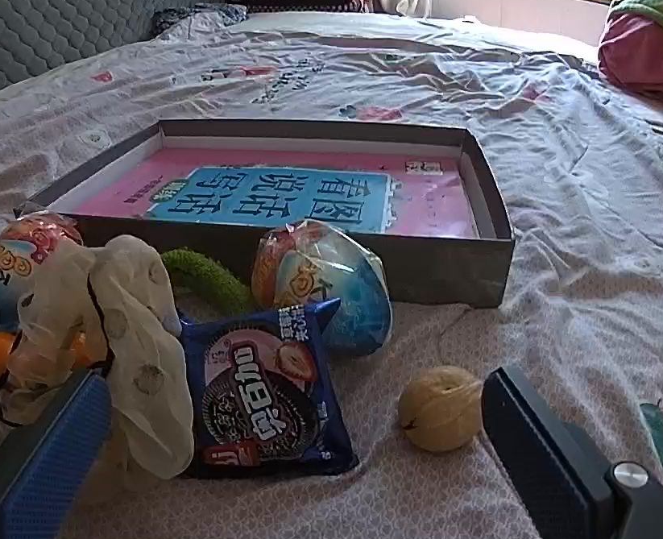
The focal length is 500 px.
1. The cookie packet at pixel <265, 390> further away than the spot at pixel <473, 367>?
no
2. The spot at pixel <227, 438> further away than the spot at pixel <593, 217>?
no
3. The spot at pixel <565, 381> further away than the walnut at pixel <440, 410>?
yes
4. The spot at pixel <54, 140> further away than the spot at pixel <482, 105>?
no
